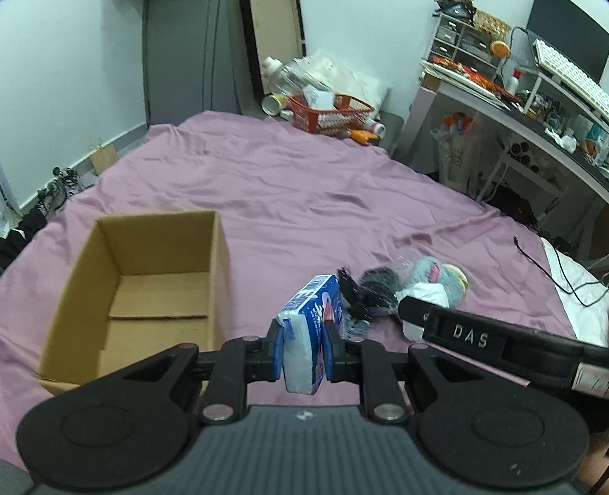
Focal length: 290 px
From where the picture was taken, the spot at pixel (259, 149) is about 56.9 cm away.
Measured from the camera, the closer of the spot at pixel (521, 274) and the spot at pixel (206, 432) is the spot at pixel (206, 432).
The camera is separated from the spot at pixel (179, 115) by 137.3 cm.
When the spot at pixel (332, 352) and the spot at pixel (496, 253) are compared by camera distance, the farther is the spot at pixel (496, 253).
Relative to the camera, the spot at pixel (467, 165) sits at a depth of 82.4 cm.
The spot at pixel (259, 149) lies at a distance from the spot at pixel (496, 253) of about 51.4 cm.
